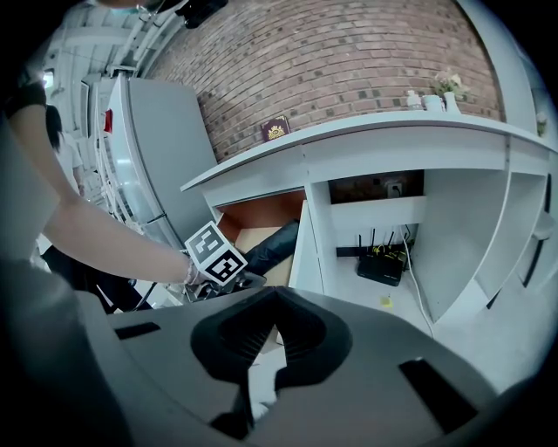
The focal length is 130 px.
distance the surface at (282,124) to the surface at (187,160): 56.9 cm
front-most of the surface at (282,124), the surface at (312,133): The surface at (312,133)
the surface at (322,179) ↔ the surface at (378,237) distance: 72.2 cm
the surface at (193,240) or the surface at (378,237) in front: The surface at (193,240)
